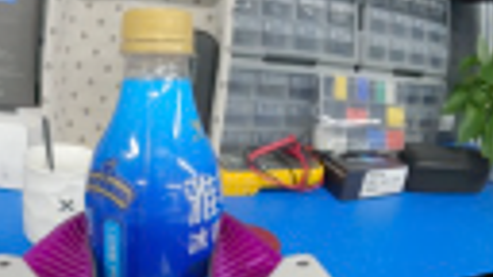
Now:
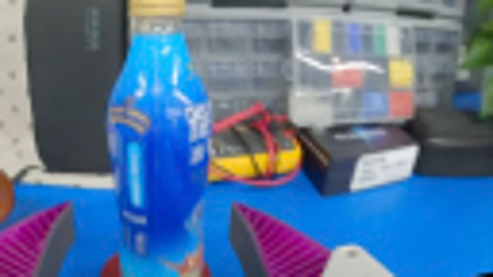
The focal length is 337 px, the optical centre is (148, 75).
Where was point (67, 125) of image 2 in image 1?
hidden
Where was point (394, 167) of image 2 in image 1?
[391, 181]
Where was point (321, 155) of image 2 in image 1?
[339, 171]
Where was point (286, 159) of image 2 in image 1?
[314, 173]
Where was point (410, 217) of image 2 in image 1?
[404, 213]
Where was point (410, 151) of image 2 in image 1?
[402, 171]
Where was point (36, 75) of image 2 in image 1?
hidden
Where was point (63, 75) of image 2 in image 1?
hidden
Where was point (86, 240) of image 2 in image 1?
hidden
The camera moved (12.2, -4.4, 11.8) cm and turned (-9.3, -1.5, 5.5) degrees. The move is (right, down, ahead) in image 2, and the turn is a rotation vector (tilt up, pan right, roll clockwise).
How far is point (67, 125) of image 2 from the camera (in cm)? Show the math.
Same point in image 1: hidden, so can't triangulate
Depth by eye ~ 36.0 cm
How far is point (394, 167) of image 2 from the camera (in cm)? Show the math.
Same point in image 1: (391, 181)
Lens distortion: too large to triangulate
Depth by eye ~ 31.3 cm
